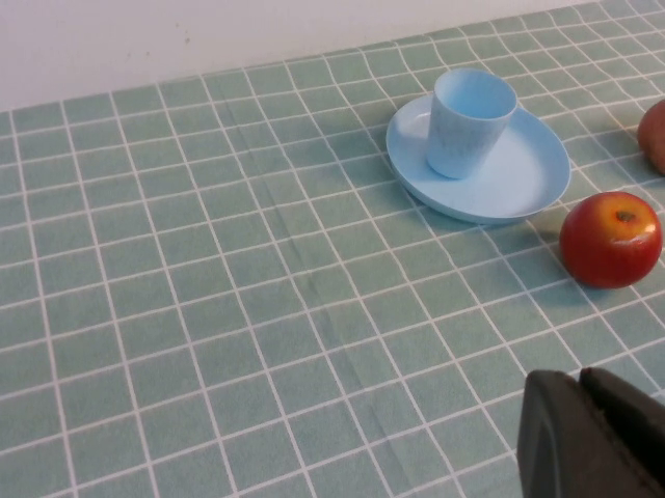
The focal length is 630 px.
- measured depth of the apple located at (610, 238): 52 cm
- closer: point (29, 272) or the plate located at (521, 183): Point (29, 272)
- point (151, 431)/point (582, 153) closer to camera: Point (151, 431)
